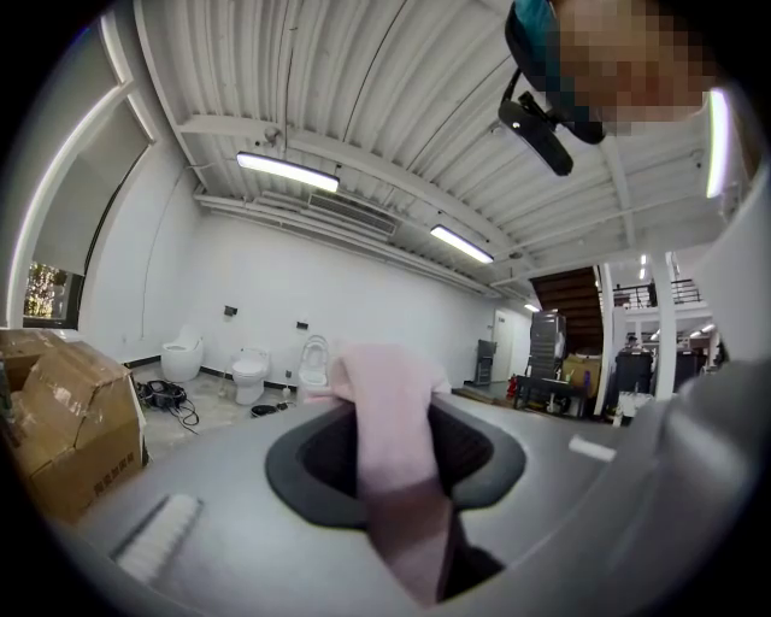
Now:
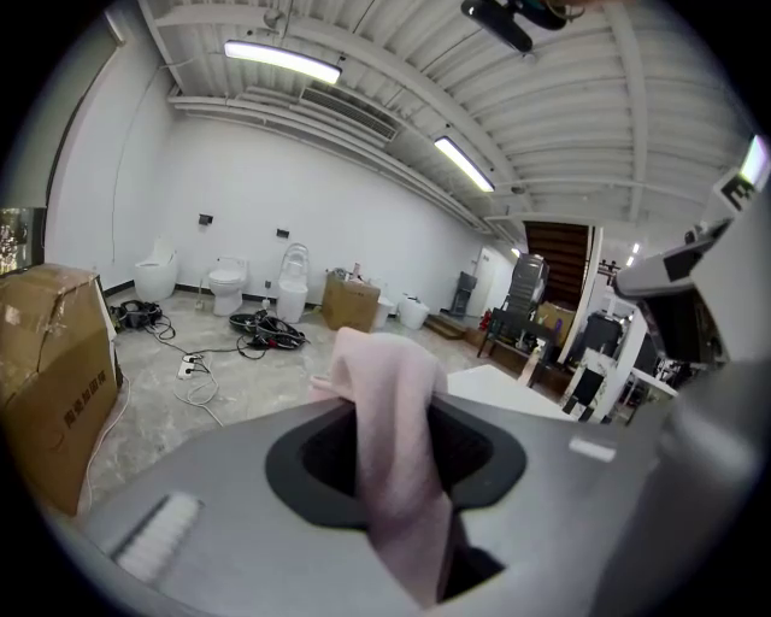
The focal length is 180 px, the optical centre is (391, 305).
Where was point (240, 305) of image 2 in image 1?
[261, 393]
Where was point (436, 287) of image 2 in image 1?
[455, 359]
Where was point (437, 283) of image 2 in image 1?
[456, 355]
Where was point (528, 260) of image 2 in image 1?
[543, 317]
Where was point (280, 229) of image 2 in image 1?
[299, 322]
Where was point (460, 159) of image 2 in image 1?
[456, 241]
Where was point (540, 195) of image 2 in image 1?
[539, 252]
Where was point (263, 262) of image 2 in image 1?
[284, 351]
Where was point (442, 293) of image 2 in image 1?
[463, 364]
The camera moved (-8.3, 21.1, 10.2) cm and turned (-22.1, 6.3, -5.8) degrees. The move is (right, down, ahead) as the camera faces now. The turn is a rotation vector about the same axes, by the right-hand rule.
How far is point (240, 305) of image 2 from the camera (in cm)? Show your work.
In image 1: (261, 393)
Lens distortion: too large to triangulate
Depth: about 194.9 cm
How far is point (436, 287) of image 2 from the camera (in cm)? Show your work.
In image 1: (455, 359)
Lens distortion: small
With the camera's turn undone = (455, 359) rotated by (22.1, -6.3, 5.8) degrees = (429, 292)
Parallax in x = 429 - 436 = -7 px, too small to triangulate
Depth: about 402.9 cm
